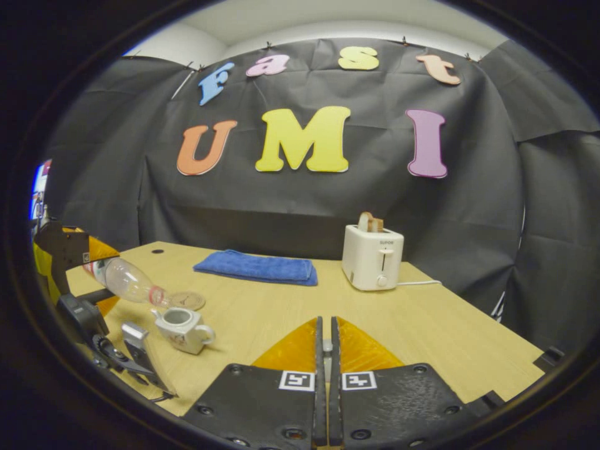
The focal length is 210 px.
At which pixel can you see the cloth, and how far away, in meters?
[255, 267], 0.557 meters

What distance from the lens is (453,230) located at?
56.3 cm

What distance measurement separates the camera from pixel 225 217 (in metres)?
0.78

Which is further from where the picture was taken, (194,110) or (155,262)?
(194,110)

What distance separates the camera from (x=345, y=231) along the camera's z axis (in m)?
0.62

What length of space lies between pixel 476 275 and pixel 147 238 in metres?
1.51

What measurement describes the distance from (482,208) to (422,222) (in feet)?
0.81

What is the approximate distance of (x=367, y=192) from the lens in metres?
0.64

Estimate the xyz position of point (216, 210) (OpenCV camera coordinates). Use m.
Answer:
(-0.337, -0.070, 0.787)

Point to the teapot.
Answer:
(180, 324)

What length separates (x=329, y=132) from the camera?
656 millimetres

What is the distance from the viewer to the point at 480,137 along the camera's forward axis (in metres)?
0.47

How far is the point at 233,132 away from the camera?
76.8cm

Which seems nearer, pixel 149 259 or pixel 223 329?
pixel 223 329

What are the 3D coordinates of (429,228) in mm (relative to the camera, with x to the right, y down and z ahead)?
(435, 3, 604)

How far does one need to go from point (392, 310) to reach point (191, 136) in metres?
1.09

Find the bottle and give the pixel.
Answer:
[126, 282]

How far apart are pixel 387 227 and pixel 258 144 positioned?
59.2cm

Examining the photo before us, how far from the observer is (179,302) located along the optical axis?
1.121ft

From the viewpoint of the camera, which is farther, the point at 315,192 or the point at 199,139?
the point at 199,139

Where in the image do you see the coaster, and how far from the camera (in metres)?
(187,301), 0.352 metres
